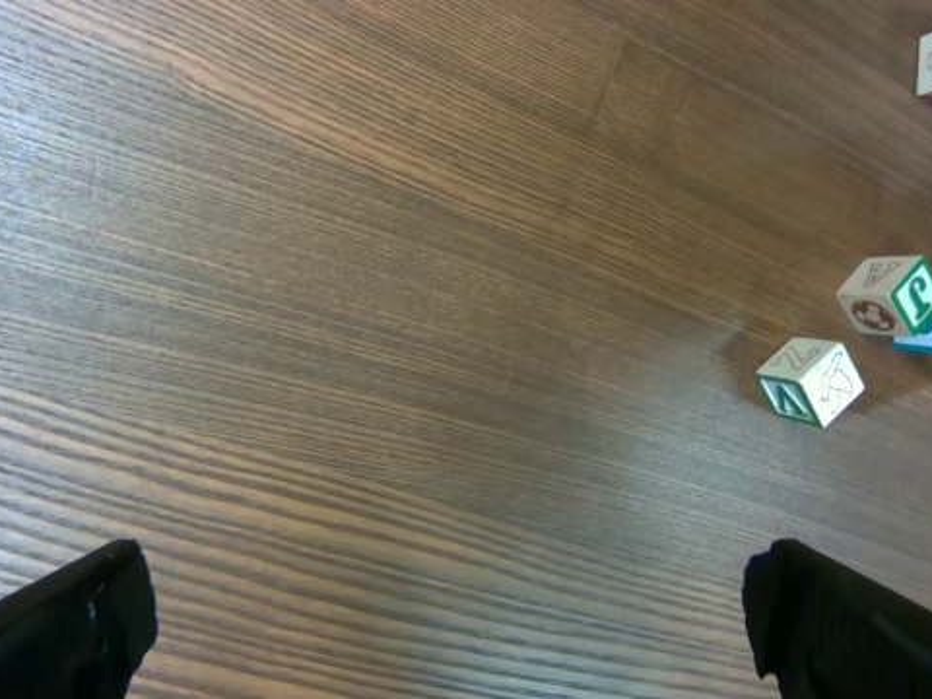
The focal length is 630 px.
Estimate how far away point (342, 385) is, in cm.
25.6
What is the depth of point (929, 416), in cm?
35.8
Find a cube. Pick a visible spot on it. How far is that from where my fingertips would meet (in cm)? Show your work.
Where the fingertips would meet: at (452, 573), depth ~ 9.5 cm
Cube: at (810, 379), depth ~ 28.9 cm
Ahead = object depth - fingertip depth = 28.9 - 9.5 = 19.4 cm
Right of the fingertips ~ 16.3 cm
Down from the fingertips ~ -2.0 cm
Straight-line distance = sqrt(ahead**2 + right**2 + down**2) = sqrt(19.4**2 + 16.3**2 + (-2.0)**2) = 25.4 cm
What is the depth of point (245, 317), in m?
0.242
